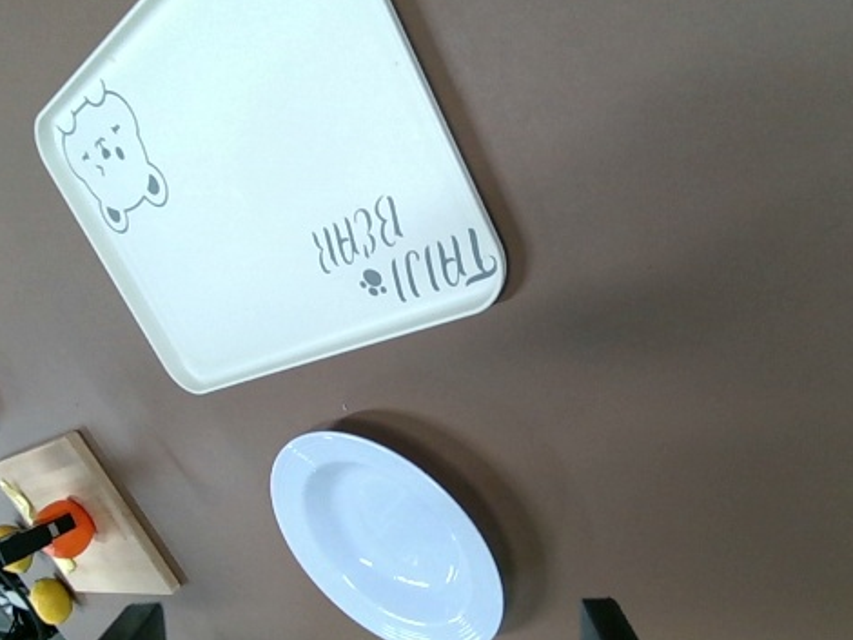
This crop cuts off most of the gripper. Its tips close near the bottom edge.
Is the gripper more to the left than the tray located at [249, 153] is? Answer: no
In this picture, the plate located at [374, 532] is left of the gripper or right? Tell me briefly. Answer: Going by the photo, left.
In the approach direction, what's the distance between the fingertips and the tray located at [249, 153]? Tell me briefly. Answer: Estimated 0.329 meters.
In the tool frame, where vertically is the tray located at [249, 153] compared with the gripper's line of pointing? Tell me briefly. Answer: The tray located at [249, 153] is 0.158 meters up.
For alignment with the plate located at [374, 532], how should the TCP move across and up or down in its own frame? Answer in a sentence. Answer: It's 0.025 meters left and 0.136 meters down in the gripper's frame.
